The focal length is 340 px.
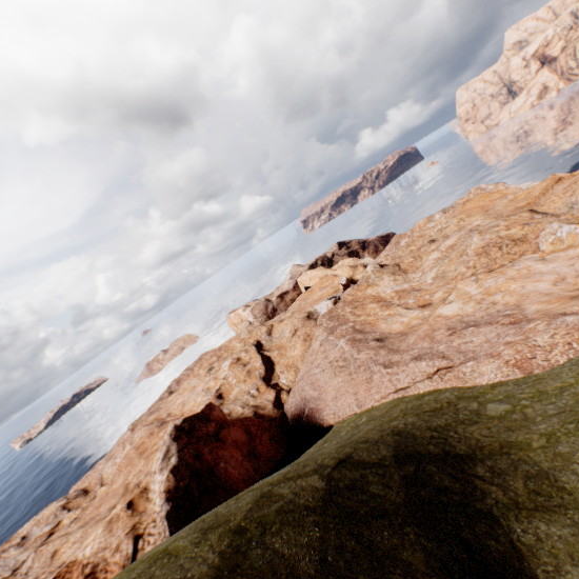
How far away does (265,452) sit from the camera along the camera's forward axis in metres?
28.0

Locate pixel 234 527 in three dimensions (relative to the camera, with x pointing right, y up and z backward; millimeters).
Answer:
(-1517, -6648, -9535)

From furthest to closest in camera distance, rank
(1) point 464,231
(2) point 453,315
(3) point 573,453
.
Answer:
1. (1) point 464,231
2. (2) point 453,315
3. (3) point 573,453

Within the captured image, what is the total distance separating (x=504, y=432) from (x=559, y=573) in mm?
7000

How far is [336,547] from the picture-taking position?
8424 millimetres

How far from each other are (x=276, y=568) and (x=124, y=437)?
47834 mm

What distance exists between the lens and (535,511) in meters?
9.27

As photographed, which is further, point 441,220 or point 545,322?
point 441,220

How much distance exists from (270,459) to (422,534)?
20.6 meters

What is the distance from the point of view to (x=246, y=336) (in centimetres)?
6107

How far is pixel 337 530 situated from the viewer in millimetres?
8989

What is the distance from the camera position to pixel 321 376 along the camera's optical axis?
35.3 metres

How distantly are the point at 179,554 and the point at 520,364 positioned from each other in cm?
1873

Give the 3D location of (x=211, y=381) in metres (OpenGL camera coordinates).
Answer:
(-11.98, -14.25, -52.70)

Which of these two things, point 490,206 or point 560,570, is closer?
point 560,570

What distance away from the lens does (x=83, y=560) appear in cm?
1653

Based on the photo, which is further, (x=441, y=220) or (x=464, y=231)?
(x=441, y=220)

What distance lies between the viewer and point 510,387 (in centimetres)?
1767

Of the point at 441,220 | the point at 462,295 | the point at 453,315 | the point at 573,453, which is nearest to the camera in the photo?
the point at 573,453

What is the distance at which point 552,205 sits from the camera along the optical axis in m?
33.4

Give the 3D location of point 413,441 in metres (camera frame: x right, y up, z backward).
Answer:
(5.33, -6.53, -14.29)

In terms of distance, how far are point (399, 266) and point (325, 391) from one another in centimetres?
2288

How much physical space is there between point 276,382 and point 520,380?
2981cm
